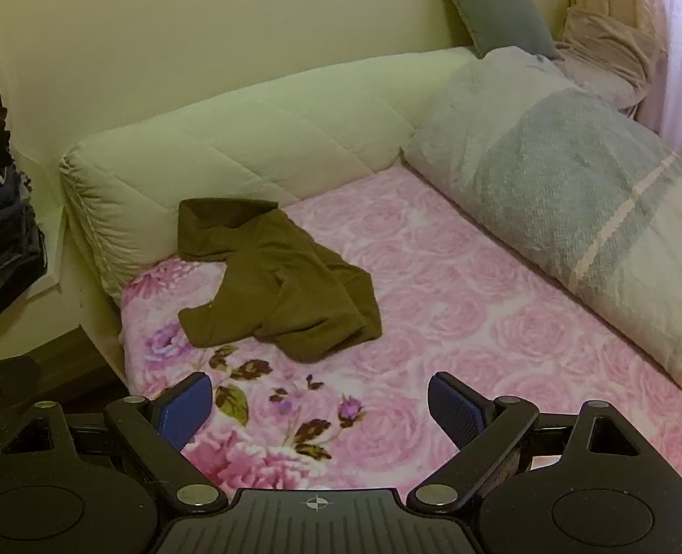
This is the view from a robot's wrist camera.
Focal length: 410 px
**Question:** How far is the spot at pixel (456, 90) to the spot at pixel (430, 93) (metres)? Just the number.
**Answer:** 0.109

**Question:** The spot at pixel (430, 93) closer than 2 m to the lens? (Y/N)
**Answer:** Y.

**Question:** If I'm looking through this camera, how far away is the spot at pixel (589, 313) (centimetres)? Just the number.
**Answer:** 60.5

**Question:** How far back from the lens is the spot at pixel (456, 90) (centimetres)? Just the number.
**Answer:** 87.3

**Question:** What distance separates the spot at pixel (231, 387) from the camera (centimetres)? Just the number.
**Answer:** 57.5

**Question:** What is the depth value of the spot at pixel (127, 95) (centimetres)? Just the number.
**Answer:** 77.9

